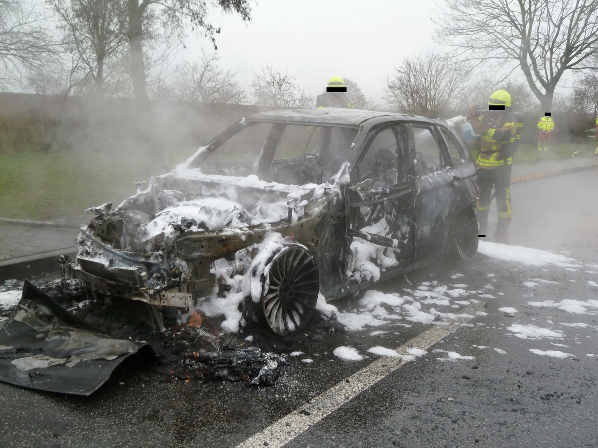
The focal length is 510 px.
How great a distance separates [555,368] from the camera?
3363mm

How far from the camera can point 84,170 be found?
8328mm

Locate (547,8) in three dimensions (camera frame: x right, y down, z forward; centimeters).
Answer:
(1076, -934, 2228)

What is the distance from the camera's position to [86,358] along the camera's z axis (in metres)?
2.97

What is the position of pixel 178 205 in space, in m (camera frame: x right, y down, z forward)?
(-0.93, -0.14, 3.99)

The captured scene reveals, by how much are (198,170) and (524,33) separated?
72.9 ft

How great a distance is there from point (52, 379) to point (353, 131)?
310 centimetres

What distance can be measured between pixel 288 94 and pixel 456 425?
41.9 ft

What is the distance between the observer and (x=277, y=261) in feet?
11.3

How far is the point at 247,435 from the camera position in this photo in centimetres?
249

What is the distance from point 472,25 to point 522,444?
22.5m

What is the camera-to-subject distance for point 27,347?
10.3 feet

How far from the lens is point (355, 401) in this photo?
9.32ft

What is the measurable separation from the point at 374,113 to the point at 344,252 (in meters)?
1.53

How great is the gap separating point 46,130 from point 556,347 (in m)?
8.85

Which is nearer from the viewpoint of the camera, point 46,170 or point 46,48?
point 46,170

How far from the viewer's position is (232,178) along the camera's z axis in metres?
4.37

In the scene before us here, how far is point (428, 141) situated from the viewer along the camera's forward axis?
17.6 ft

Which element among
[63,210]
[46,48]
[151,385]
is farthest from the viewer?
[46,48]

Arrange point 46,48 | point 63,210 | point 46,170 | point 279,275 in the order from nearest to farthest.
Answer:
point 279,275, point 63,210, point 46,170, point 46,48

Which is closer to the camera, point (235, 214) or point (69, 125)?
point (235, 214)

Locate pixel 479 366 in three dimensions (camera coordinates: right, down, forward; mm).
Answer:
(1170, 927, 3340)
